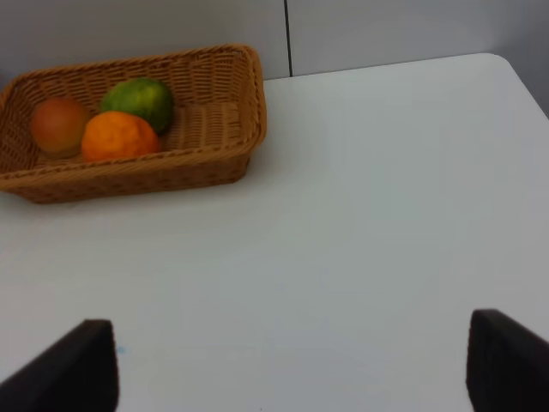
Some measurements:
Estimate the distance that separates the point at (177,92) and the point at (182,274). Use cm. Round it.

25 centimeters

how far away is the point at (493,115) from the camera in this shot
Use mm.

582 millimeters

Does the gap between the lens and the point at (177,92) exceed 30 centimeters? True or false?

True

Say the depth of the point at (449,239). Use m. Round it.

0.47 meters

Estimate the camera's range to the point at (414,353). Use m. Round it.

0.40 meters

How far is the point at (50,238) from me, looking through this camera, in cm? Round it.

53 centimeters

